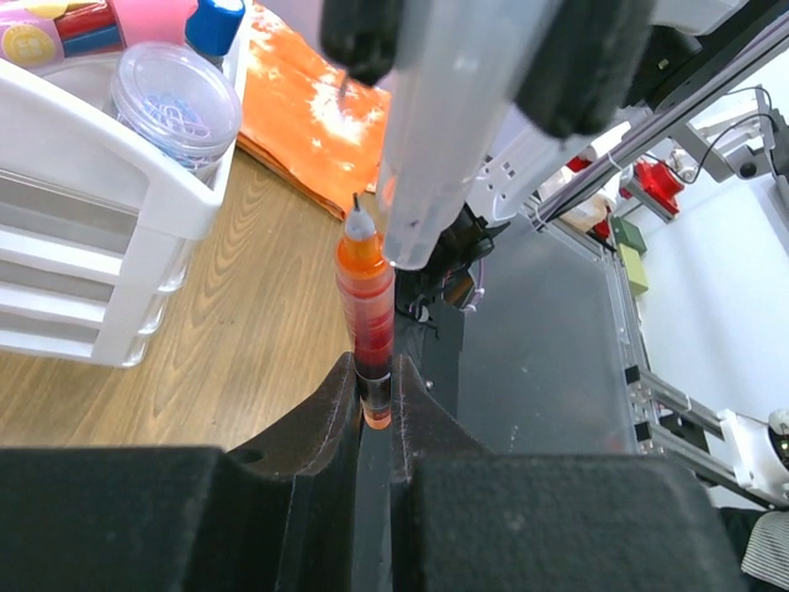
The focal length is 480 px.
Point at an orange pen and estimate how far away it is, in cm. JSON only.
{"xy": [365, 276], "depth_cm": 9.5}
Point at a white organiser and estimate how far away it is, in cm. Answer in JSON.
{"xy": [105, 218], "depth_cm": 26.0}
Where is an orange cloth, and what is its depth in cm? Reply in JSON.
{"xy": [324, 151], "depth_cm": 64.8}
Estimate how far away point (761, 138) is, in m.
0.80
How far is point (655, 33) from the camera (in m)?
0.38
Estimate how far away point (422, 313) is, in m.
0.63
